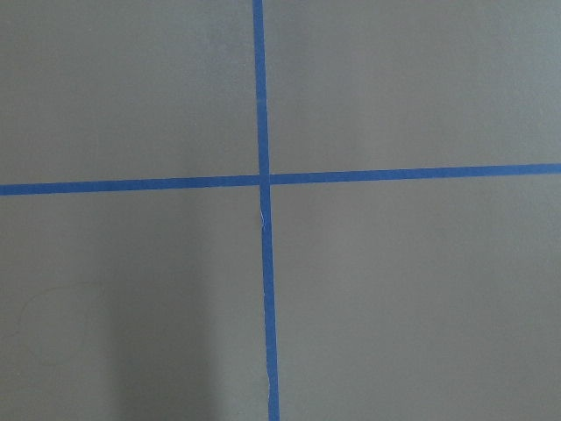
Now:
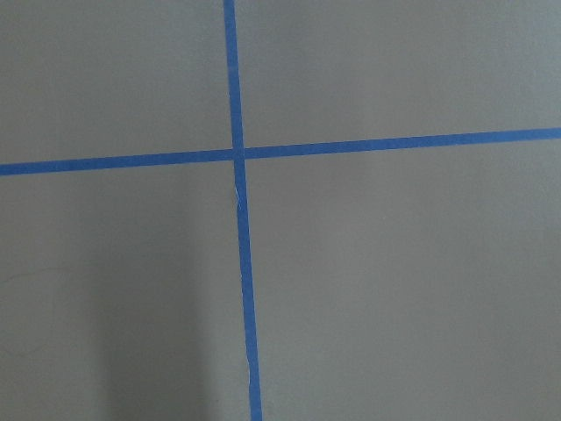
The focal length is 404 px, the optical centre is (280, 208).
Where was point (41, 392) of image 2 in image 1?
[71, 400]
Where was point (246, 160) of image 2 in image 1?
[272, 186]
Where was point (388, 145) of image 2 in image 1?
[404, 175]
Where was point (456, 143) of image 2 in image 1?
[467, 175]
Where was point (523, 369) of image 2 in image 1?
[529, 392]
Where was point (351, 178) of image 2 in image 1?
[368, 205]
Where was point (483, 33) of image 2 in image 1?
[493, 74]
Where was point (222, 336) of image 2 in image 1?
[244, 351]
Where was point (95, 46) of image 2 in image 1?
[135, 77]
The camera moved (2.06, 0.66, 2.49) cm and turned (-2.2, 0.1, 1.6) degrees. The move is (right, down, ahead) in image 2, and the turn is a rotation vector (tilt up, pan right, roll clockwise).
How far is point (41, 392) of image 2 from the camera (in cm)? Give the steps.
Same point in image 1: (71, 400)
Lens distortion: small
With the camera's turn undone = (71, 400) rotated by (2.2, -0.1, -1.6) degrees = (79, 387)
Disparity in x = 79 - 41 = 38 px
Pixels from centre = 79 - 280 = -201 px
Depth = (focal length × move right - pixels from centre × move ahead) / disparity = (404 × 2.06 - (-201) × 2.49) / 38 = (832.24 - (-500.49)) / 38 = 1332.73 / 38 = 35.1 cm
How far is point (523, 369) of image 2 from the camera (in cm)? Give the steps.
Same point in image 1: (529, 392)
Lens distortion: small
With the camera's turn undone = (529, 392) rotated by (2.2, -0.1, -1.6) degrees = (529, 367)
Disparity in x = 529 - 523 = 6 px, too small to triangulate
Estimated depth ≈ 37.7 cm
